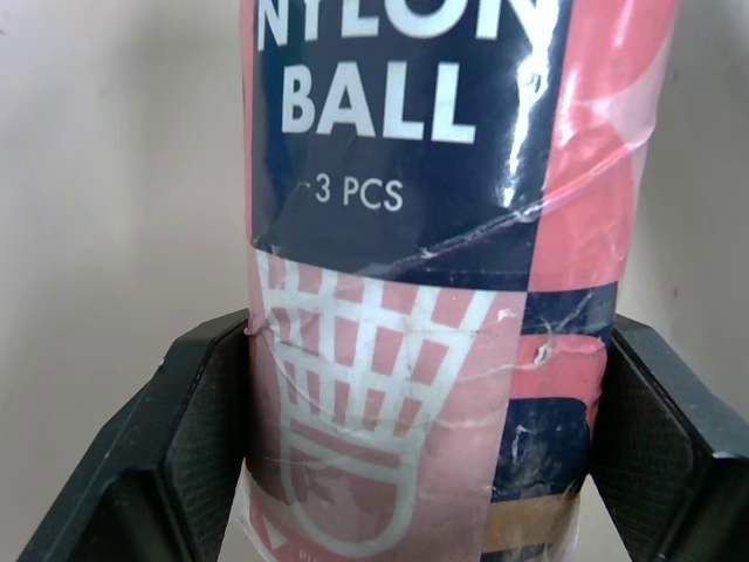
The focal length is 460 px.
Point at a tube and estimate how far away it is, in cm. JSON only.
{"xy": [410, 235], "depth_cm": 5.9}
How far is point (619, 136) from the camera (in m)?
0.060
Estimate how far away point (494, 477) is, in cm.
6.4
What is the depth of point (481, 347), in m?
0.060
